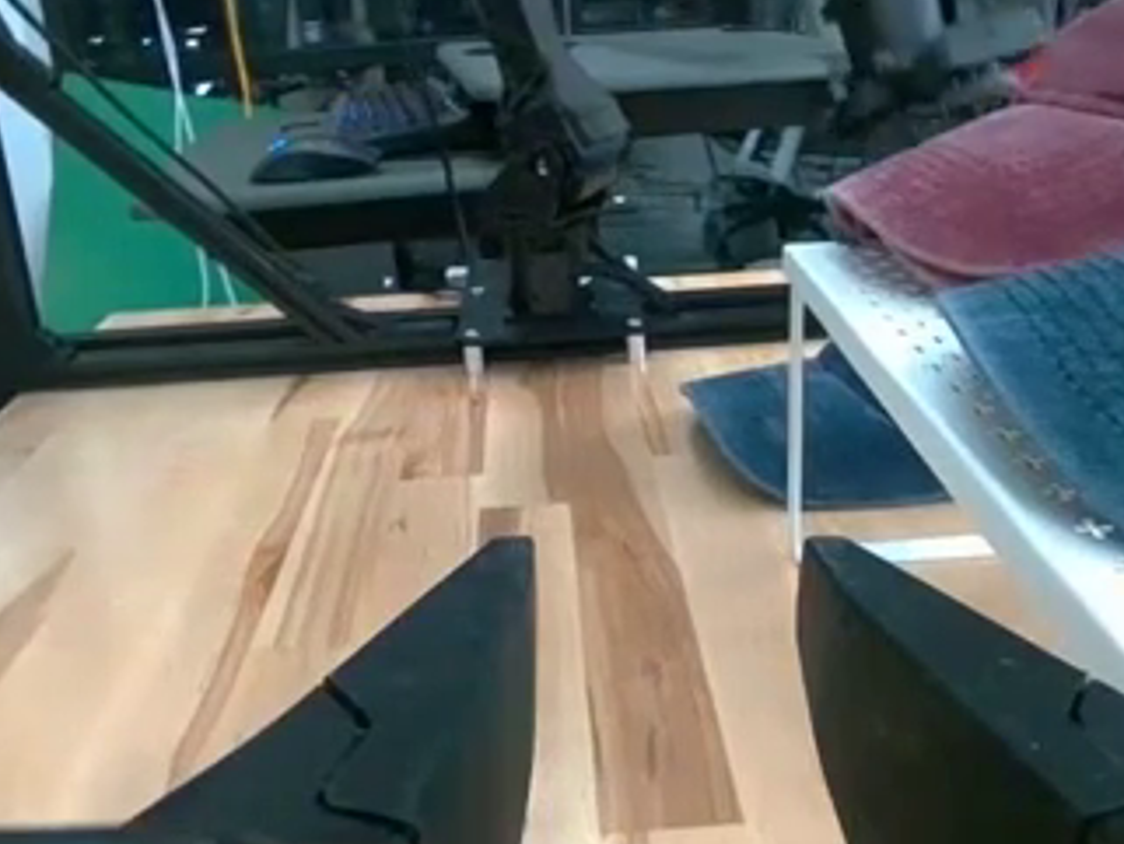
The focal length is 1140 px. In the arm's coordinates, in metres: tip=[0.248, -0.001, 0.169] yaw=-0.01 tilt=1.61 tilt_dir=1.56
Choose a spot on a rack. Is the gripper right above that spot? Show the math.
Rack: at (1080, 544)
Going straight down, the gripper lands: below the image
Gap right in the image ~ 0.081 m
Gap up in the image ~ 0.096 m
Image right, in the arm's axes = (cos(yaw), sin(yaw)) = (cos(-0.01), sin(-0.01)) = (1.000, -0.010)
Image up, in the arm's axes = (-sin(yaw), cos(yaw)) = (0.010, 1.000)
Move = gap right * image right + gap up * image up = 0.081 * (1.000, -0.010) + 0.096 * (0.010, 1.000) = (0.082, 0.095) m
New position = tip + move = (0.248, -0.001) + (0.082, 0.095) = (0.330, 0.094) m
Length of the move = sqrt(0.082**2 + 0.095**2) = 0.125 m
Lined up (within 0.02 m)? 0.125 >= 0.02, so no
